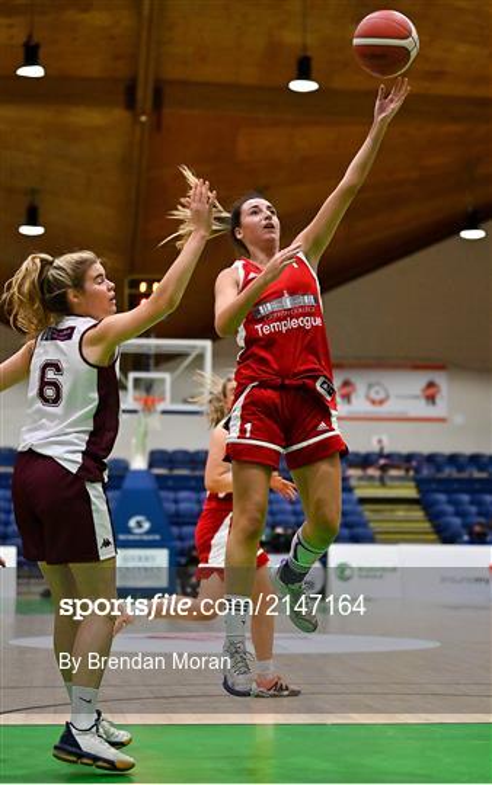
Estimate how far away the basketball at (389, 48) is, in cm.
535.2
